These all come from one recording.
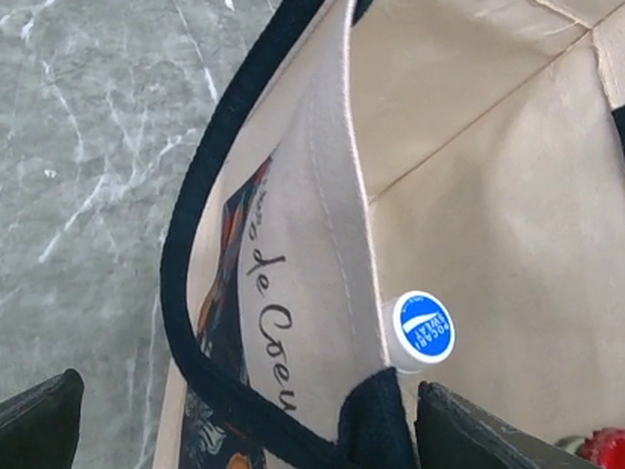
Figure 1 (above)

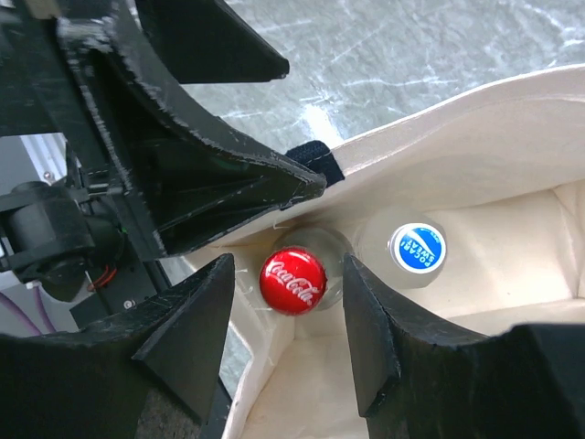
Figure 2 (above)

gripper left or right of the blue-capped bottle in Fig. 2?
left
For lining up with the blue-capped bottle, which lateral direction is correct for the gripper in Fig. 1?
right
